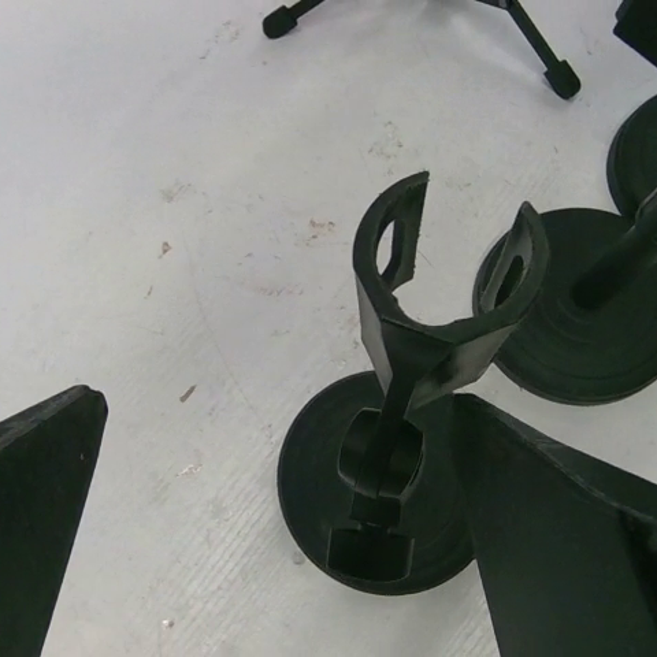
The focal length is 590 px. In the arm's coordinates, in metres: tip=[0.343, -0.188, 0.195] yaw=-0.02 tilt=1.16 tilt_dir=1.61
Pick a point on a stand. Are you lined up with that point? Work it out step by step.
Stand: pixel (597, 342)
Where the gripper would land if lowered vertically: (325, 455)
Gap right in the picture ~ 0.144 m
Gap up in the picture ~ 0.058 m
Picture right, in the arm's axes = (cos(yaw), sin(yaw)) = (cos(-0.02), sin(-0.02)) = (1.000, -0.020)
Picture up, in the arm's axes = (-sin(yaw), cos(yaw)) = (0.020, 1.000)
Move = gap right * picture right + gap up * picture up = 0.144 * (1.000, -0.020) + 0.058 * (0.020, 1.000) = (0.145, 0.055) m
New position = tip + move = (0.343, -0.188) + (0.145, 0.055) = (0.488, -0.133) m
Length of the move = sqrt(0.145**2 + 0.055**2) = 0.155 m
Lined up (within 0.02 m)? 0.155 >= 0.02, so no
